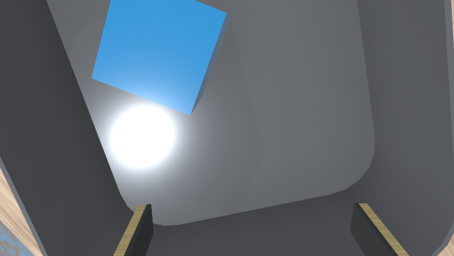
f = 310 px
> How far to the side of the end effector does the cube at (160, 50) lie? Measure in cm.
4 cm to the left.
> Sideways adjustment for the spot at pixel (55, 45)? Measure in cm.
11 cm to the left, approximately.
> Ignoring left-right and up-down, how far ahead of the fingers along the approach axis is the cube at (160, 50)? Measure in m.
About 0.04 m along the axis.
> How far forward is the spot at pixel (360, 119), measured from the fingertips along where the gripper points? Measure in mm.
That'd be 86 mm.
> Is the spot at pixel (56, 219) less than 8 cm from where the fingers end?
no
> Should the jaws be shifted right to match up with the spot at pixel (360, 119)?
yes
